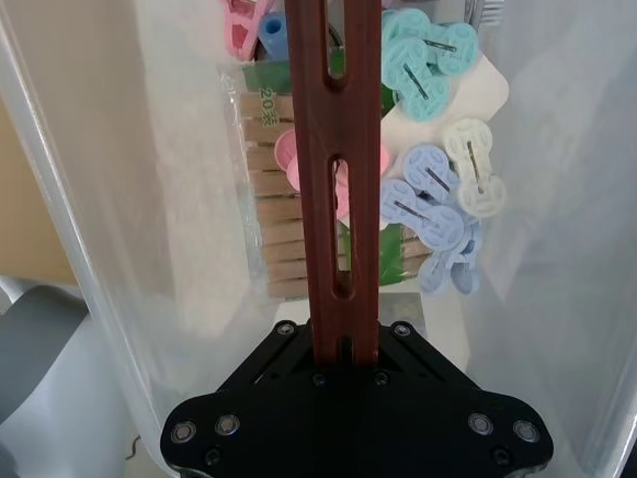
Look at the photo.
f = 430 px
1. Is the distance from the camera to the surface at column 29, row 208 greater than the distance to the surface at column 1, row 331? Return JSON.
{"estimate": false}
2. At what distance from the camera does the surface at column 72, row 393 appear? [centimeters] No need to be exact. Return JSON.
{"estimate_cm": 52}
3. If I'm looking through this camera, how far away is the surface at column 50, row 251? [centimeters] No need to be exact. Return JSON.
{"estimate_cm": 44}
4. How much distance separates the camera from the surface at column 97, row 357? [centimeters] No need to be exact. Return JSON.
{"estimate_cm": 55}
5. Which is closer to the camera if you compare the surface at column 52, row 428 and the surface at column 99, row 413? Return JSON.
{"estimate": "surface at column 52, row 428"}
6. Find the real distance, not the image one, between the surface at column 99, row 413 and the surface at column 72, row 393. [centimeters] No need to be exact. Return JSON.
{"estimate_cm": 9}
